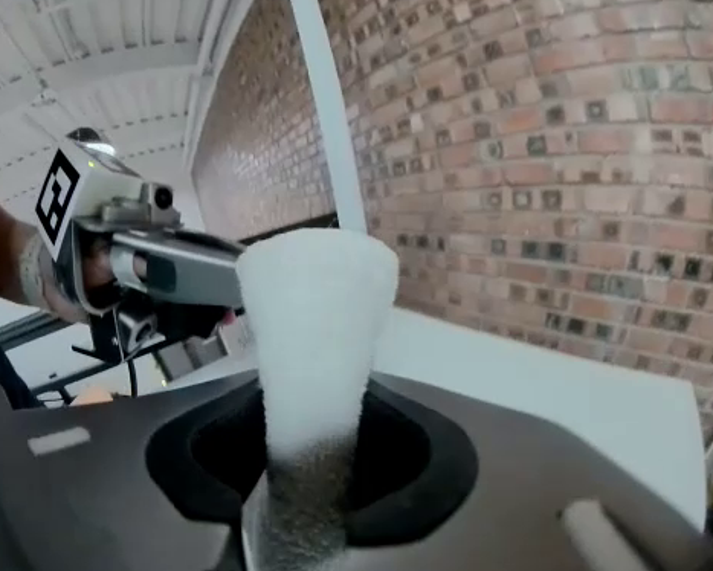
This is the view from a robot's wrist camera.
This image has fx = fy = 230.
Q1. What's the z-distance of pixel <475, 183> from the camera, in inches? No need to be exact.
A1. Pixel <475, 183> sits about 22 in away.

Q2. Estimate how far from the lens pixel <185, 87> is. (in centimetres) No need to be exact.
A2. I'd say 174 cm.

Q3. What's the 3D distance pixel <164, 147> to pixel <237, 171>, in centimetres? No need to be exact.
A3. 295 cm or so.

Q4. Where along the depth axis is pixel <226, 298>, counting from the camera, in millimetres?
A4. Maybe 110 mm.

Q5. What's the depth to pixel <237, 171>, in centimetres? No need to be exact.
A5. About 170 cm.

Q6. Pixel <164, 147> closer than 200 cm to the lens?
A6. Nope.

